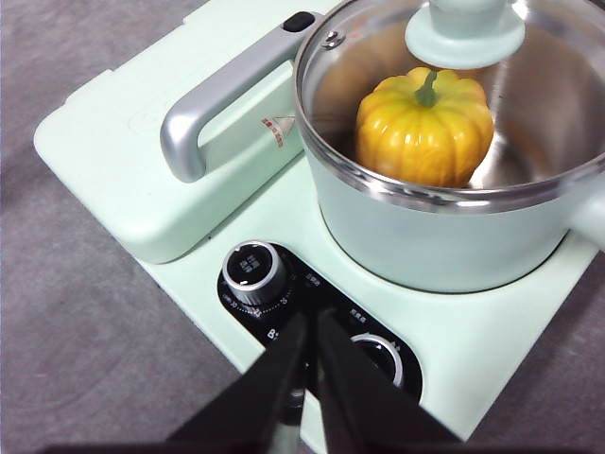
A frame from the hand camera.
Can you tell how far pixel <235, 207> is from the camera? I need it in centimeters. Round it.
about 29cm

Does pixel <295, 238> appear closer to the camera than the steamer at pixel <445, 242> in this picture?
no

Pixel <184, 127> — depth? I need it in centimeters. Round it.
about 24cm

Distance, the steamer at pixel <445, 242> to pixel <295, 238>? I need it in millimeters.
about 106mm

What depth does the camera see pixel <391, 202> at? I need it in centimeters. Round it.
about 18cm

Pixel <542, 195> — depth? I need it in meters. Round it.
about 0.16m

